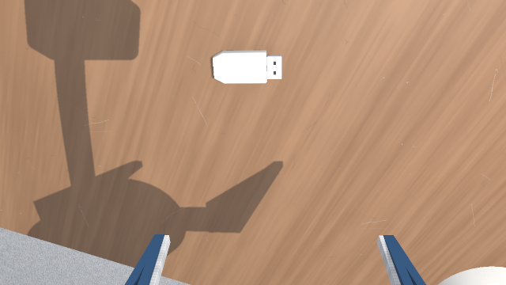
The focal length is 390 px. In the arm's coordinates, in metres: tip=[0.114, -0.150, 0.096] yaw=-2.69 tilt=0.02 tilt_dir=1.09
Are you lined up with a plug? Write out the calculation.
Plug: at (247, 66)
Where the gripper would land: (273, 113)
Error right in the image ~ -0.016 m
Error up in the image ~ 0.034 m
Image right, in the arm's axes = (cos(yaw), sin(yaw)) = (cos(-2.69), sin(-2.69)) = (-0.900, -0.436)
Image up, in the arm's axes = (-sin(yaw), cos(yaw)) = (0.436, -0.900)
Move = error right * image right + error up * image up = -0.016 * (-0.900, -0.436) + 0.034 * (0.436, -0.900) = (0.029, -0.024) m
Target = tip + move = (0.114, -0.150) + (0.029, -0.024) = (0.143, -0.174) m
Distance to move = sqrt(0.029**2 + (-0.024)**2) = 0.038 m
Lined up (within 0.02 m)? 0.038 >= 0.02, so no
